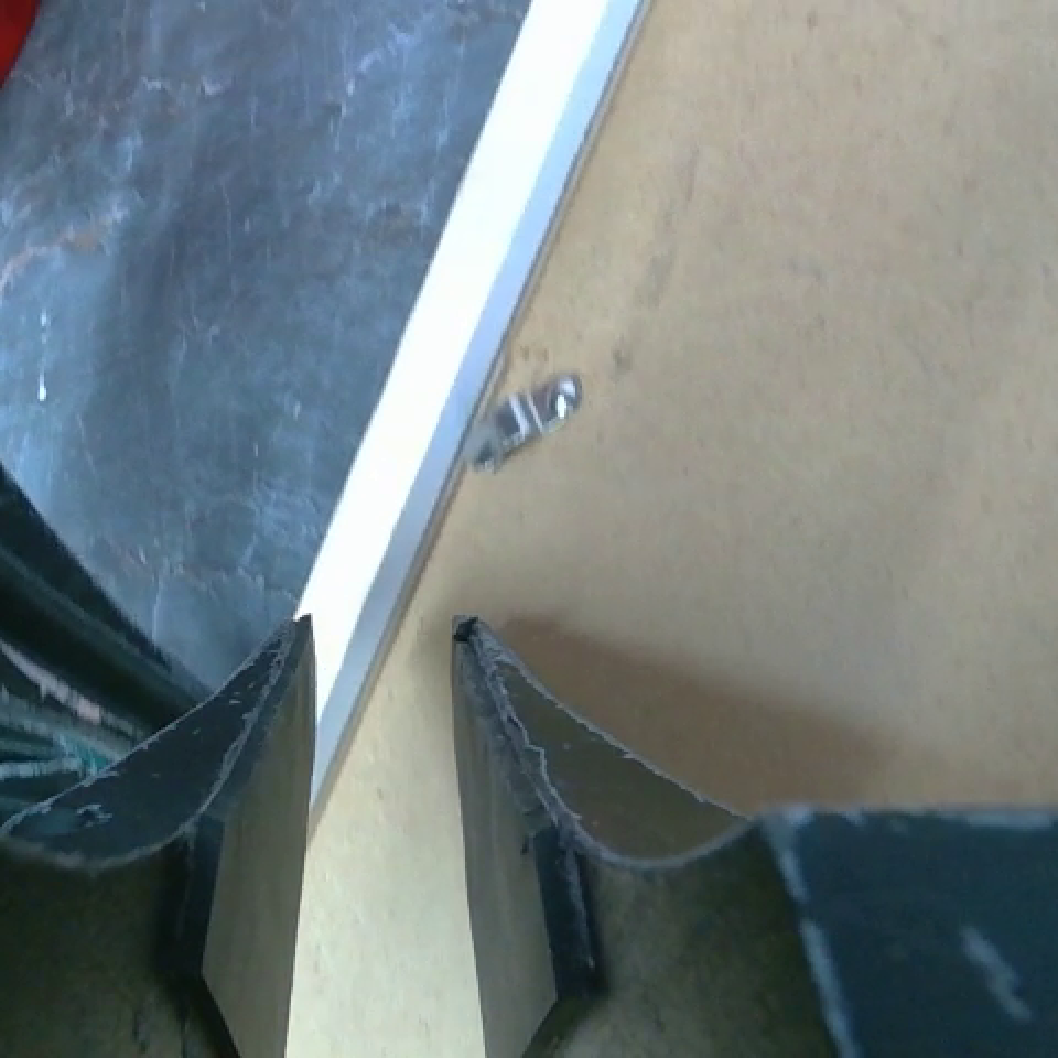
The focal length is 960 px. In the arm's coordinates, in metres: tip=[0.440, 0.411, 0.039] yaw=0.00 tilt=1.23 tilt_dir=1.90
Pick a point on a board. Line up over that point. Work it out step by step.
Board: at (962, 331)
Where the gripper would land: (443, 645)
Offset right in the picture ≈ 0.082 m
Offset up in the picture ≈ 0.031 m
Picture right, in the arm's axes = (cos(yaw), sin(yaw)) = (cos(0.00), sin(0.00)) = (1.000, 0.000)
Picture up, in the arm's axes = (-sin(yaw), cos(yaw)) = (0.000, 1.000)
Move = offset right × picture right + offset up × picture up = 0.082 × (1.000, 0.000) + 0.031 × (0.000, 1.000) = (0.082, 0.031) m
Target = tip + move = (0.440, 0.411) + (0.082, 0.031) = (0.522, 0.442) m
Distance to move = √(0.082² + 0.031²) = 0.088 m
Lined up already (within 0.02 m)? 0.088 ≥ 0.02, so no
